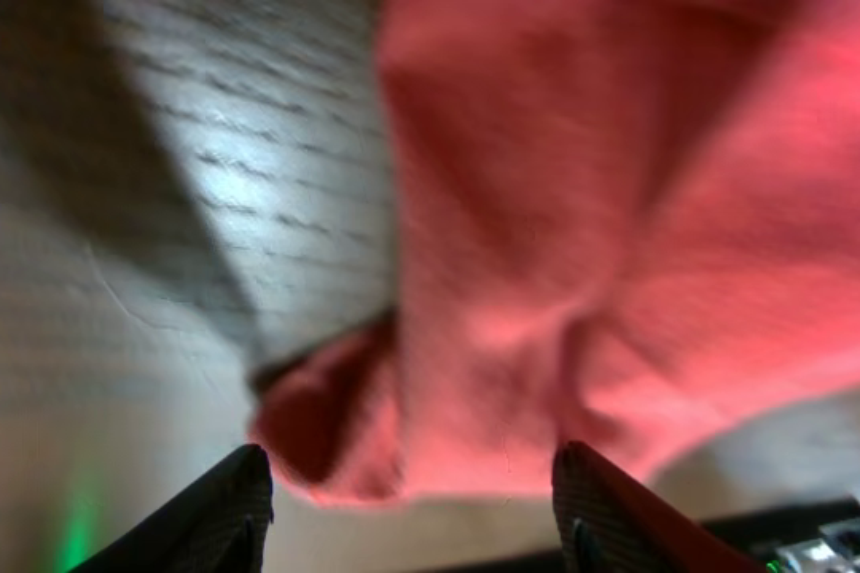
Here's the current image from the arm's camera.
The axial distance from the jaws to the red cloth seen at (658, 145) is 0.7 cm.
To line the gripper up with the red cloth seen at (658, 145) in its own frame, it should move 3.7 cm to the right and 5.8 cm up.
